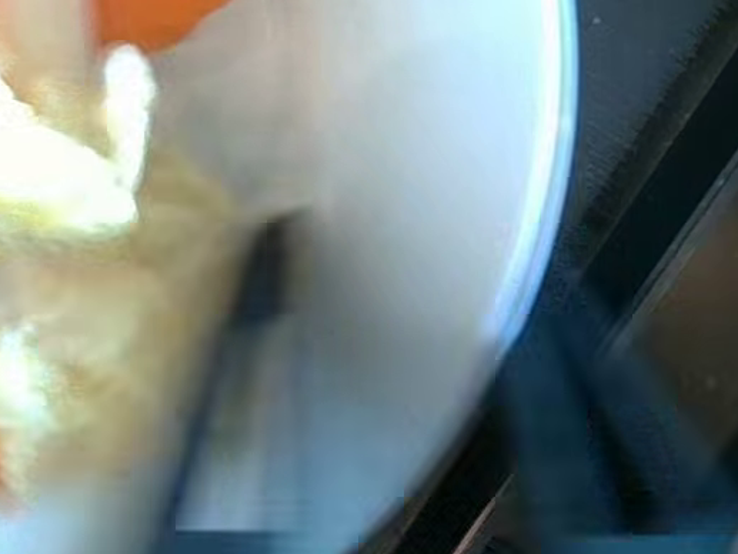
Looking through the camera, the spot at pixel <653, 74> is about 15 cm away.
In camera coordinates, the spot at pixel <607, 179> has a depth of 16 cm.
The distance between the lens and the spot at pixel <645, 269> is 15 cm.
